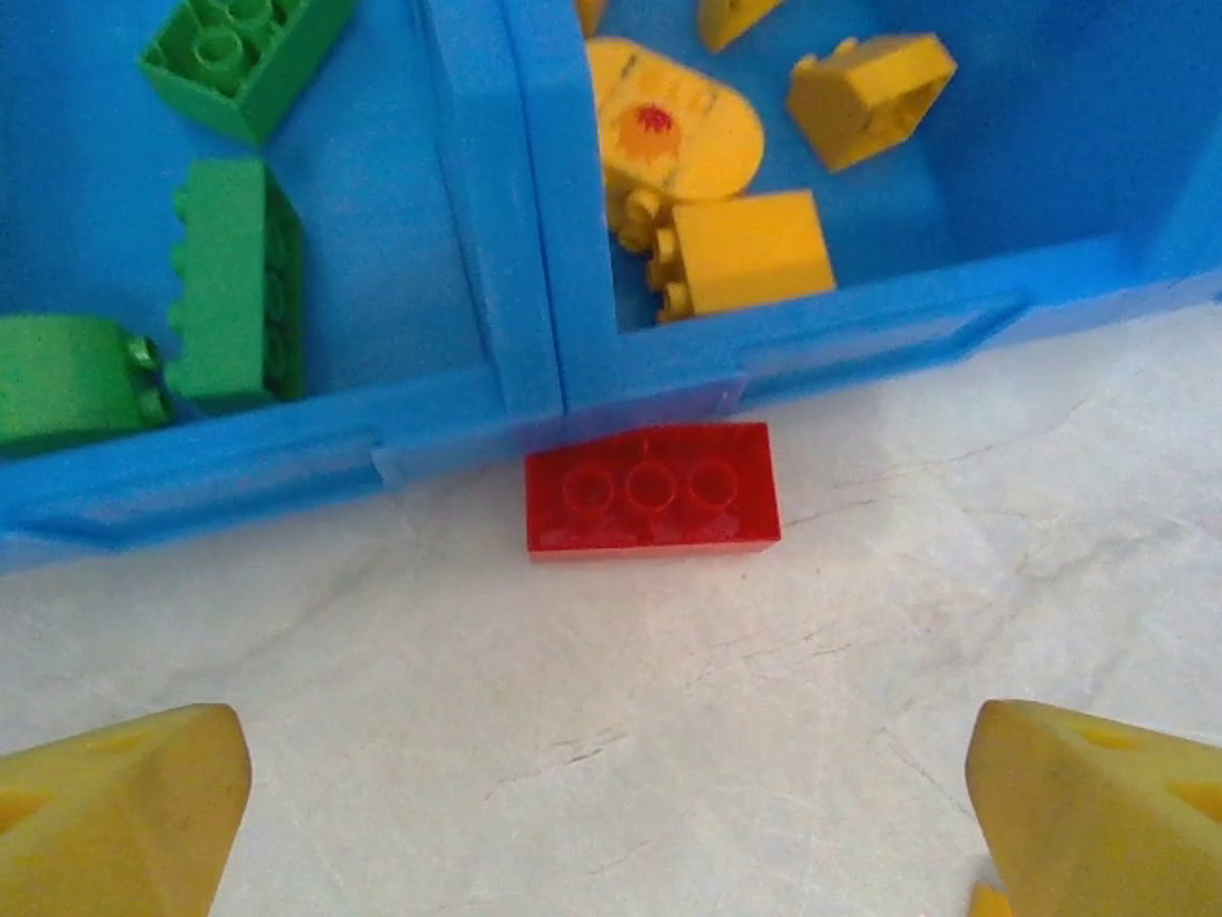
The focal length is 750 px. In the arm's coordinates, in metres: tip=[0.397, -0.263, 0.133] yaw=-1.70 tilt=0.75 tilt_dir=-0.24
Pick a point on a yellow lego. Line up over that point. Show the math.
Yellow lego: at (860, 104)
Going straight down, the gripper lands at: (560, 715)
Gap right in the picture: about 0.082 m
Gap up in the picture: about 0.166 m
Picture right, in the arm's axes = (cos(yaw), sin(yaw)) = (cos(-1.70), sin(-1.70)) = (-0.129, -0.992)
Picture up, in the arm's axes = (-sin(yaw), cos(yaw)) = (0.992, -0.129)
Move = gap right * picture right + gap up * picture up = 0.082 * (-0.129, -0.992) + 0.166 * (0.992, -0.129) = (0.154, -0.103) m
New position = tip + move = (0.397, -0.263) + (0.154, -0.103) = (0.551, -0.366) m
Distance to move = sqrt(0.154^2 + (-0.103)^2) = 0.185 m
Already lined up (within 0.02 m)? 0.185 >= 0.02, so no
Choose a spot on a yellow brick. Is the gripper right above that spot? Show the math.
Yellow brick: at (745, 253)
Going straight down, the gripper lands at: (560, 715)
Gap right in the picture: about 0.045 m
Gap up in the picture: about 0.114 m
Picture right, in the arm's axes = (cos(yaw), sin(yaw)) = (cos(-1.70), sin(-1.70)) = (-0.129, -0.992)
Picture up, in the arm's axes = (-sin(yaw), cos(yaw)) = (0.992, -0.129)
Move = gap right * picture right + gap up * picture up = 0.045 * (-0.129, -0.992) + 0.114 * (0.992, -0.129) = (0.107, -0.059) m
New position = tip + move = (0.397, -0.263) + (0.107, -0.059) = (0.504, -0.322) m
Distance to move = sqrt(0.107^2 + (-0.059)^2) = 0.122 m
Lined up (within 0.02 m)? 0.122 >= 0.02, so no
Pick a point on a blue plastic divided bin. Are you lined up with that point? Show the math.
Blue plastic divided bin: at (401, 157)
Going straight down, the gripper lands at: (560, 715)
Gap right in the picture: about -0.050 m
Gap up in the picture: about 0.162 m
Picture right, in the arm's axes = (cos(yaw), sin(yaw)) = (cos(-1.70), sin(-1.70)) = (-0.129, -0.992)
Picture up, in the arm's axes = (-sin(yaw), cos(yaw)) = (0.992, -0.129)
Move = gap right * picture right + gap up * picture up = -0.050 * (-0.129, -0.992) + 0.162 * (0.992, -0.129) = (0.167, 0.029) m
New position = tip + move = (0.397, -0.263) + (0.167, 0.029) = (0.564, -0.234) m
Distance to move = sqrt(0.167^2 + 0.029^2) = 0.169 m
Lined up (within 0.02 m)? 0.169 >= 0.02, so no
